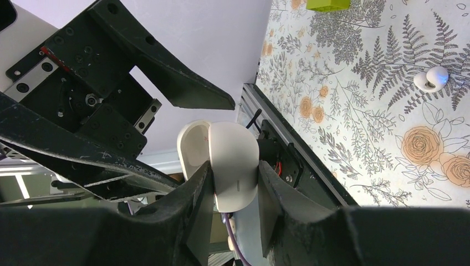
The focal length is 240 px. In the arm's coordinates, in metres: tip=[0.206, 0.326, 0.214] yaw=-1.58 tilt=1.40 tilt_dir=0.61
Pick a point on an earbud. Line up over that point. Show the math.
Earbud: at (431, 80)
Going straight down, the gripper lands at: (464, 159)
Gap right in the picture ≈ -0.014 m
Gap up in the picture ≈ 0.072 m
Picture right, in the arm's axes = (cos(yaw), sin(yaw)) = (cos(-1.58), sin(-1.58)) = (-0.009, -1.000)
Picture up, in the arm's axes = (-sin(yaw), cos(yaw)) = (1.000, -0.009)
Move = gap right × picture right + gap up × picture up = -0.014 × (-0.009, -1.000) + 0.072 × (1.000, -0.009) = (0.072, 0.013) m
Target = tip + move = (0.206, 0.326) + (0.072, 0.013) = (0.278, 0.339) m
Length of the move = √(0.072² + 0.013²) = 0.073 m
Already lined up (within 0.02 m)? 0.073 ≥ 0.02, so no
